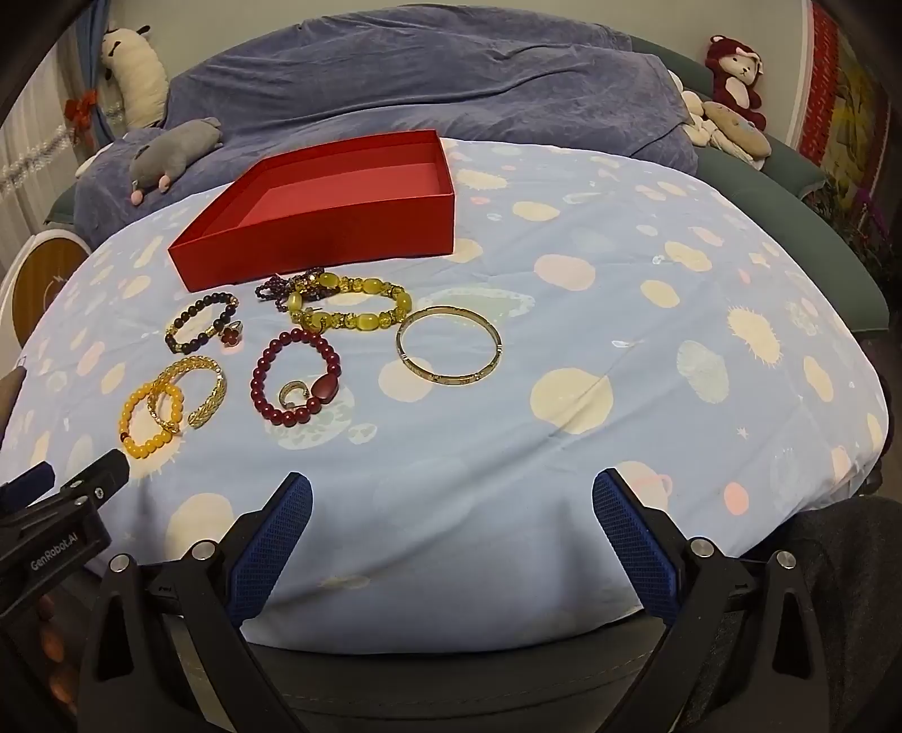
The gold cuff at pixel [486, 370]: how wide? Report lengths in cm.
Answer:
6.2
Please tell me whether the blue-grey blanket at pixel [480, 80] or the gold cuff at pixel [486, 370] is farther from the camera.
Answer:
blue-grey blanket
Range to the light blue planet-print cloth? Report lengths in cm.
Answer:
19.2
